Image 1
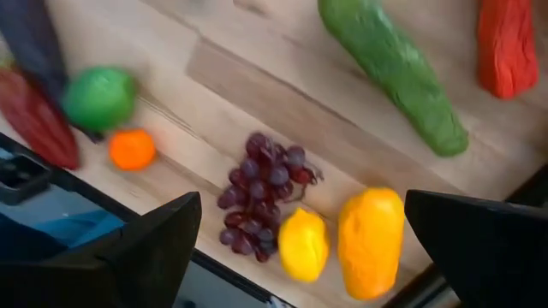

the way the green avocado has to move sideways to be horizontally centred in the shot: right.
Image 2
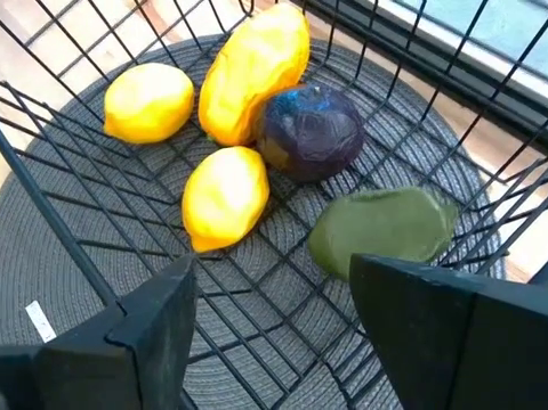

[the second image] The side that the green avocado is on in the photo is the right.
